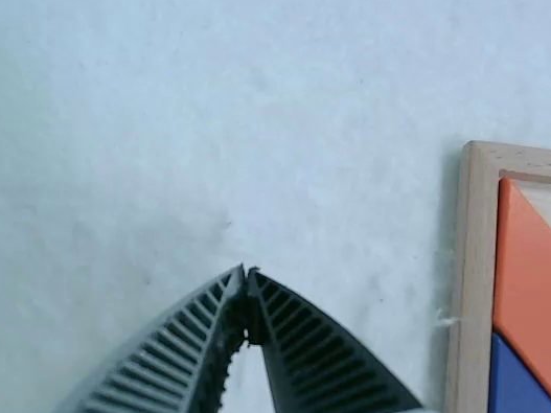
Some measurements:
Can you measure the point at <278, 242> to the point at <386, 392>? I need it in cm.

7.7 cm

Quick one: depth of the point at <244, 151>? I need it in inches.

6.5 in

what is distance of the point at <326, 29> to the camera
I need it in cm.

17.6 cm

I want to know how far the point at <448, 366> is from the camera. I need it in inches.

6.0 in

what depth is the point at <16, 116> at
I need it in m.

0.167 m

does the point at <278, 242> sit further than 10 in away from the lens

nope

